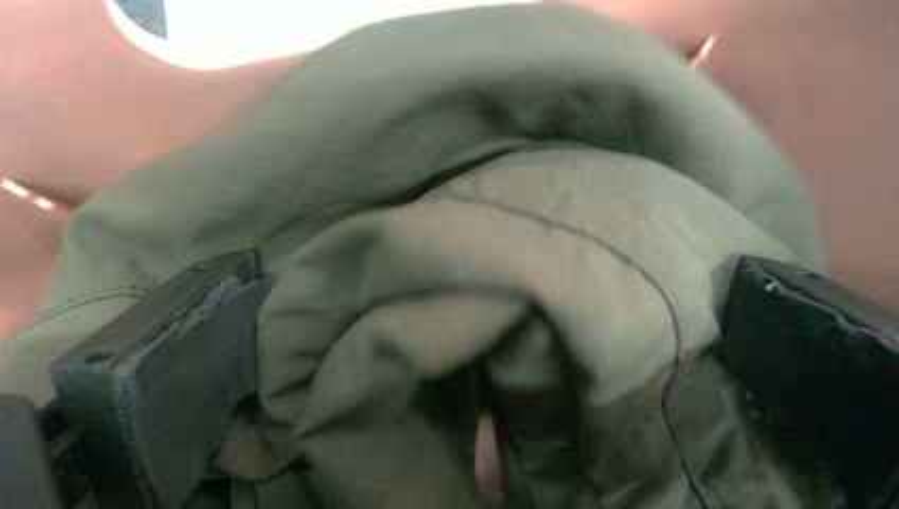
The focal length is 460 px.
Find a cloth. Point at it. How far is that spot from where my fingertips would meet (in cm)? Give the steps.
Where the fingertips would meet: pixel (488, 285), depth ≈ 11.4 cm
Cloth: pixel (503, 189), depth ≈ 7.8 cm
Ahead = object depth − fingertip depth = 7.8 − 11.4 = -3.6 cm
Right of the fingertips ≈ 0.0 cm
Down from the fingertips ≈ -1.9 cm
Total distance = √(ahead² + right² + down²) = √((-3.6)² + 0.0² + (-1.9)²) = 4.1 cm
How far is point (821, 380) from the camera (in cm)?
6.9
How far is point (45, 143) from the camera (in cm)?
9.8
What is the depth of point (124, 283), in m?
0.091
